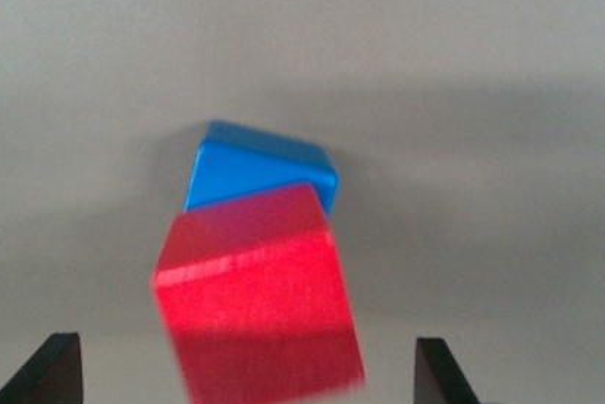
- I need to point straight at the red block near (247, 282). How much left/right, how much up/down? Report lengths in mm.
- 0 mm to the left, 27 mm up
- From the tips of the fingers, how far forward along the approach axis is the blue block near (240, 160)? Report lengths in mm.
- ~35 mm
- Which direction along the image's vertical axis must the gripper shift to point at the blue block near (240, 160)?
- up
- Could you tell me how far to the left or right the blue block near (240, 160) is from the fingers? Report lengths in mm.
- 6 mm to the left
